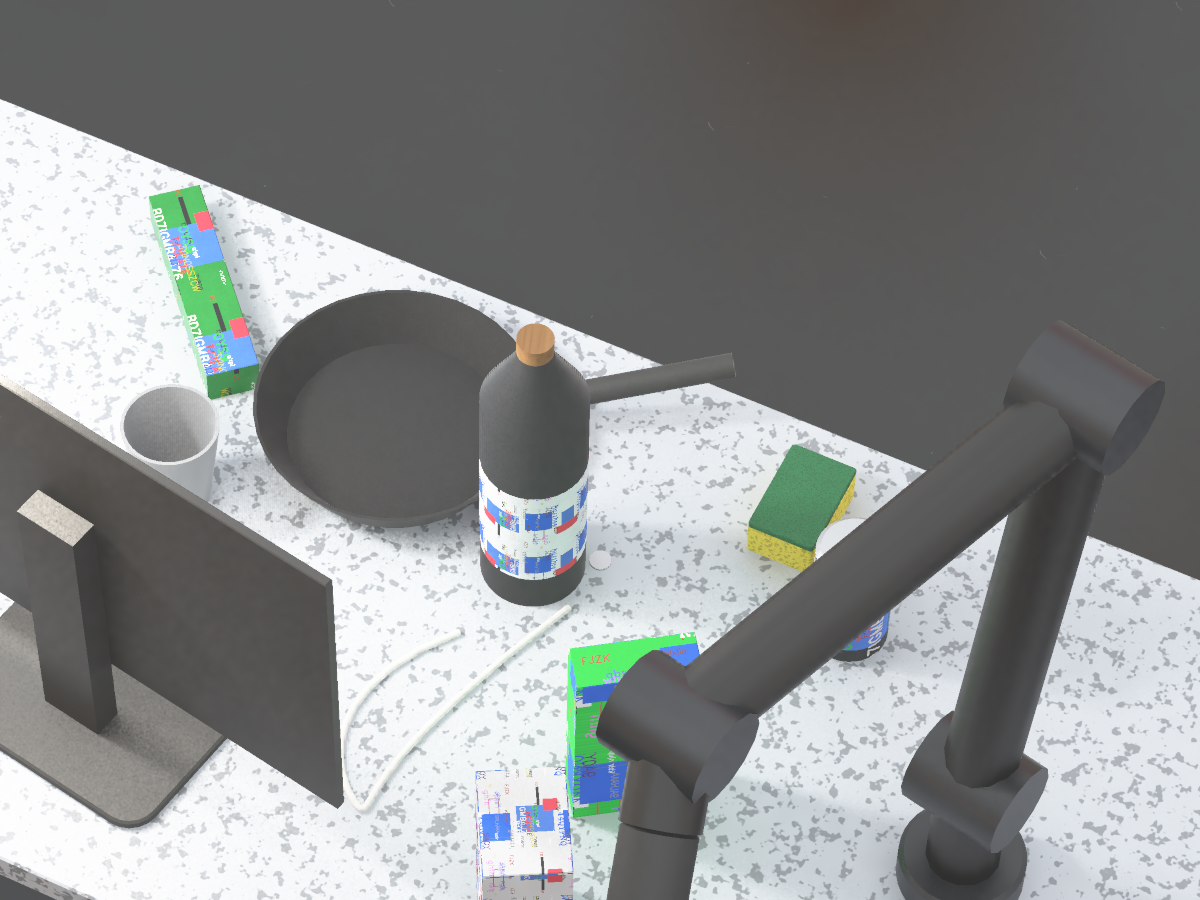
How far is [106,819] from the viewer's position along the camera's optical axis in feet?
12.063

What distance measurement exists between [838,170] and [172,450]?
1205mm

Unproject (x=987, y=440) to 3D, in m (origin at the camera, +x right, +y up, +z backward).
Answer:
(0.270, 0.007, -3.207)

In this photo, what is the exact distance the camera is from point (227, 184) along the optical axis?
190.38 inches

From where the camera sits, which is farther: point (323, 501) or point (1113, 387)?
point (323, 501)

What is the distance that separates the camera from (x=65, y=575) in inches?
139.34

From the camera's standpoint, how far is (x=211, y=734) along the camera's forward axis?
3.717 m

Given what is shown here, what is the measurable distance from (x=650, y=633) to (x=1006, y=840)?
1.292 ft

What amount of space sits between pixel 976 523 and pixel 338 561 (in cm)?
78.9

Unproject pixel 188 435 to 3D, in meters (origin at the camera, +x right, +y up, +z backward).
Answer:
(-0.344, 0.012, -3.849)

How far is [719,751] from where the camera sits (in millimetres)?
3171

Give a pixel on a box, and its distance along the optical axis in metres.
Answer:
(204, 292), 3.942 metres

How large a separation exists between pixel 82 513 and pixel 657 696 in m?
0.558

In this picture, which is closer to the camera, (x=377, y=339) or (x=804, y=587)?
(x=804, y=587)

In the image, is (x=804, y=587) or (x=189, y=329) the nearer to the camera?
(x=804, y=587)

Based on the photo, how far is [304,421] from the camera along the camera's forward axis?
153.77 inches

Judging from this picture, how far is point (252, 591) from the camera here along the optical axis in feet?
11.222

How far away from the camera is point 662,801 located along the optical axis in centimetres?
318.0
